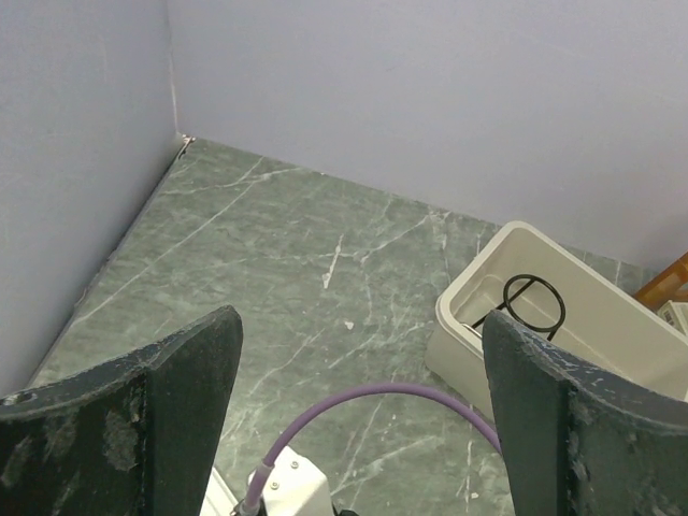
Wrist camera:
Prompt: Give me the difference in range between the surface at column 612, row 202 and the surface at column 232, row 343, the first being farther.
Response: about 572 millimetres

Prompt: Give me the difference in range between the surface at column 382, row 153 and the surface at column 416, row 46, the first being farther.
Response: about 143 millimetres

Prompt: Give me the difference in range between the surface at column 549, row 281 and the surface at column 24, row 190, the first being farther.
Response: about 142 millimetres

